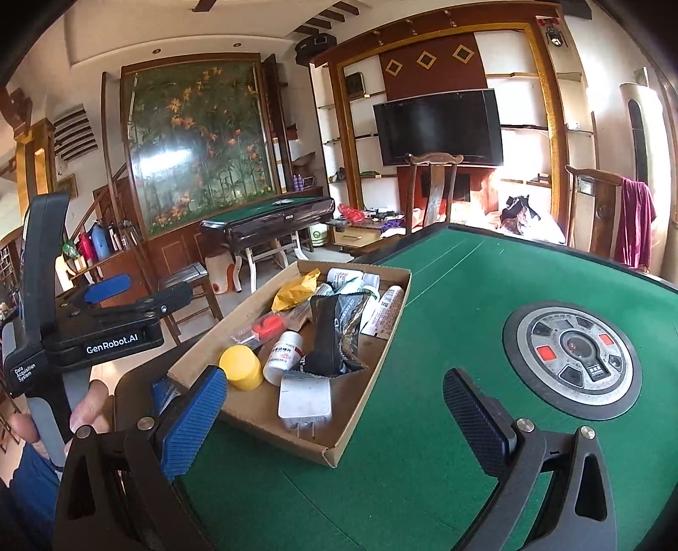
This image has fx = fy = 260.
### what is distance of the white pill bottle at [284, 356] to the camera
Close to 23.1 centimetres.

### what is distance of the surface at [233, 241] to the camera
Close to 152.3 centimetres.

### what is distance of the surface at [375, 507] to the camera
Close to 12.8 centimetres.

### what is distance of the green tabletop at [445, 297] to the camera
Close to 35.7 centimetres.

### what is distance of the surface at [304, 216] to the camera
Close to 178.9 centimetres.

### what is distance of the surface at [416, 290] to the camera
Close to 39.0 centimetres.

